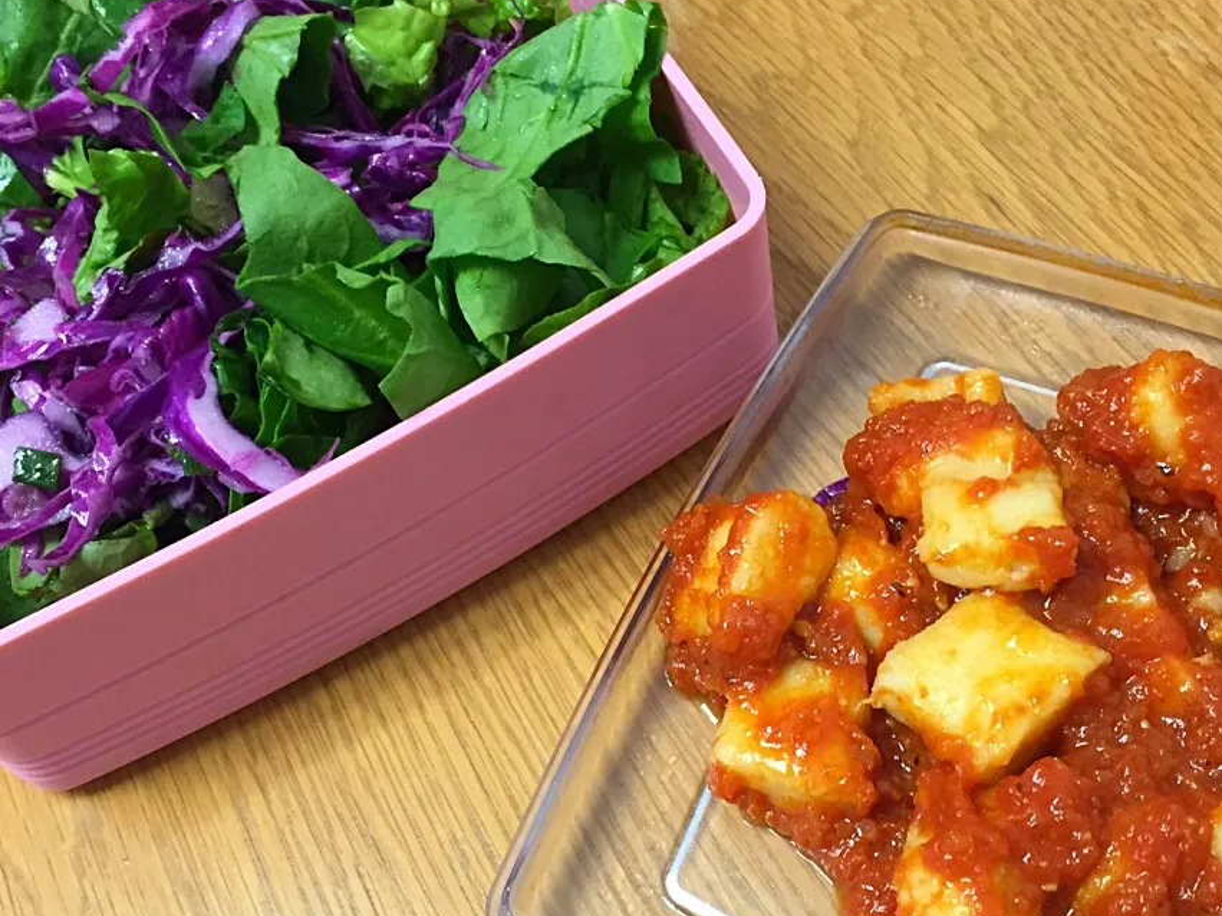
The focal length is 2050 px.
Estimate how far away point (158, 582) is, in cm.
25.0
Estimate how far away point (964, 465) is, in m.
0.26
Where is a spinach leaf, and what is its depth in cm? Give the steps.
Location: (554, 88)
Edge pixels: (471, 155), (644, 13)
Size in pixels = √((644 − 471)² + (155 − 13)²) = 224 px
Real size ≈ 3.0 cm
Distance = focal length × real size / size in pixels = 2050 × 3.0 / 224 = 27.5 cm
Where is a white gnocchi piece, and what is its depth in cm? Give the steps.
Location: (985, 682)
Edge pixels: (873, 702), (1109, 659)
Size in pixels = √((1109 − 873)² + (702 − 659)²) = 240 px
Real size ≈ 2.9 cm
Distance = focal length × real size / size in pixels = 2050 × 2.9 / 240 = 24.8 cm
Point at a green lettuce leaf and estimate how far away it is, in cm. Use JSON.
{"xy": [395, 50], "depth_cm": 29.5}
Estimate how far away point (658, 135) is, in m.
0.28
